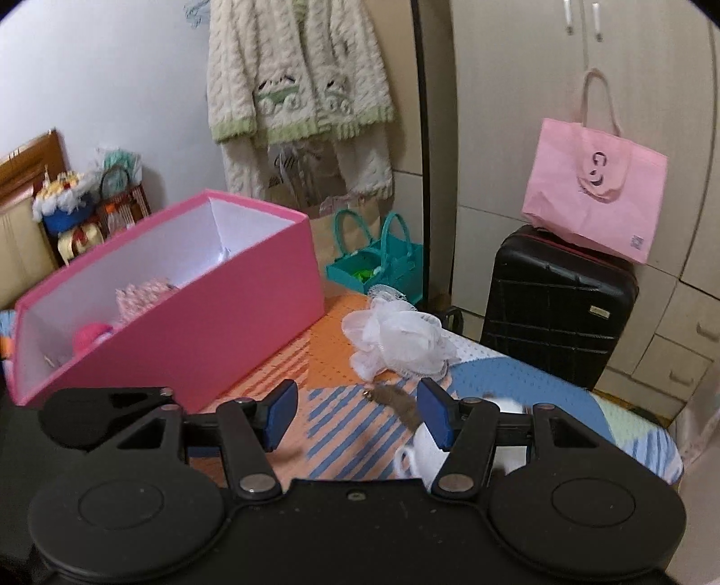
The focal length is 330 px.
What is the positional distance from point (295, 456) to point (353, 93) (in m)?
1.005

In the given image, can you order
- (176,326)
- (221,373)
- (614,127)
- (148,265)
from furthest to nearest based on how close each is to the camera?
(614,127) → (148,265) → (221,373) → (176,326)

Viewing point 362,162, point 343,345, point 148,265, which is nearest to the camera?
point 343,345

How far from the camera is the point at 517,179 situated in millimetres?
765

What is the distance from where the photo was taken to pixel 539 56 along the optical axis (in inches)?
20.84

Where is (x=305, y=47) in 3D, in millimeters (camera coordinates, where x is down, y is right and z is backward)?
(-746, -140, -725)

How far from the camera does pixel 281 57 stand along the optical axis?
68.9 cm

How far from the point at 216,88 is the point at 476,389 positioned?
891 millimetres

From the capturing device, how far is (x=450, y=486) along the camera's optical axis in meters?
0.056

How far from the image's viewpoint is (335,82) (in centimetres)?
82.5

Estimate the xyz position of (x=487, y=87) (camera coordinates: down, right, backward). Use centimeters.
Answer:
(-57.3, 33.9, -66.8)

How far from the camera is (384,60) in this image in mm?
878

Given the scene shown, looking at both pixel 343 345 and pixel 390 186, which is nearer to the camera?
pixel 343 345

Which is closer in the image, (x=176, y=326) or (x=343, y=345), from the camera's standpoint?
(x=176, y=326)

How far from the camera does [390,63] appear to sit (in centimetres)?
87.9

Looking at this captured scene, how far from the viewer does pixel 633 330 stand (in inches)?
28.63

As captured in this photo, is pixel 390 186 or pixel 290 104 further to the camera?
pixel 390 186

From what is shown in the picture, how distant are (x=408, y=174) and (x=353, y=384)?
103.2cm

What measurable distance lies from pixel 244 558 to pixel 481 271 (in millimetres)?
1065

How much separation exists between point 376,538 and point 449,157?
3.827ft

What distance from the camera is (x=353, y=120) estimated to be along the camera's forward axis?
2.992 feet

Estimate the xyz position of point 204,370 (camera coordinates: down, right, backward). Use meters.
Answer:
(0.046, -0.120, -0.246)

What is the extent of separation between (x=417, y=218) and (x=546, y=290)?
654 millimetres
